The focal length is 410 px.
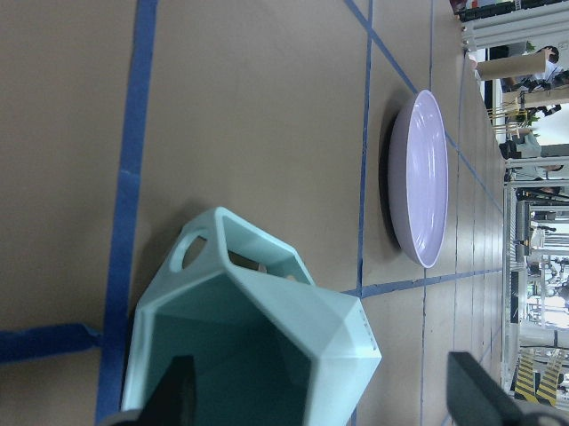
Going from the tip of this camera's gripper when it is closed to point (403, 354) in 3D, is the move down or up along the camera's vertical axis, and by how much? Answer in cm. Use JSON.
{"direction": "down", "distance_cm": 10.5}

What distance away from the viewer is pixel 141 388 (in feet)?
0.518

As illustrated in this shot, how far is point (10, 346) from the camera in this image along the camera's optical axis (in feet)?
0.398

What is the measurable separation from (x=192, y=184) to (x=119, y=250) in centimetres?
4.7

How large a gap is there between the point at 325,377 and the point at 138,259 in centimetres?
8.4

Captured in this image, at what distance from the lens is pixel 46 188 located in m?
0.131

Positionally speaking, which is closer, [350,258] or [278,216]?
[278,216]

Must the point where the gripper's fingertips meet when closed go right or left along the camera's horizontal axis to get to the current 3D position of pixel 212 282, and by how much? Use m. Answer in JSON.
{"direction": "left", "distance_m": 0.039}

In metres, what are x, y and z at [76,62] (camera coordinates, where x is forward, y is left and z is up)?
(0.139, 0.071, 0.052)

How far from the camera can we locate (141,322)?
0.156 m

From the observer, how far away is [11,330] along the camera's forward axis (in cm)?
12.2

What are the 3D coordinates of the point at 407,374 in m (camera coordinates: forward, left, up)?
(0.493, -0.144, -0.192)

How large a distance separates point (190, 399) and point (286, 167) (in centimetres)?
15.2

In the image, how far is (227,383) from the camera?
0.190 m

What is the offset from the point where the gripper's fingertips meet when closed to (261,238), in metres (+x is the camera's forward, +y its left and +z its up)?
(0.040, 0.025, 0.046)

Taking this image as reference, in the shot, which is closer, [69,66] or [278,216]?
[69,66]

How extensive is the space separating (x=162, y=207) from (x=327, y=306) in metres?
0.080

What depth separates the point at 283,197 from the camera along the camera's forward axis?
252 millimetres

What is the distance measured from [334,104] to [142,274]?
209mm

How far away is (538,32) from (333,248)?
2.275 ft

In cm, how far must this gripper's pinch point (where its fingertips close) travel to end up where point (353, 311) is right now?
4.0

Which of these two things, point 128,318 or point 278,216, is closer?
point 128,318

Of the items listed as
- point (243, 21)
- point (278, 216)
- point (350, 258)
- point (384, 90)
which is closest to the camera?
point (243, 21)

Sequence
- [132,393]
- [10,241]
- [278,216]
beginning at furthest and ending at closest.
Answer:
1. [278,216]
2. [132,393]
3. [10,241]

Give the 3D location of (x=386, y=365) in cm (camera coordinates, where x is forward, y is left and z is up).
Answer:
(42.3, -10.2, -15.5)

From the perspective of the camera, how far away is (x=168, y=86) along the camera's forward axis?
17.4 centimetres

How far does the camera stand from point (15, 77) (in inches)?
4.83
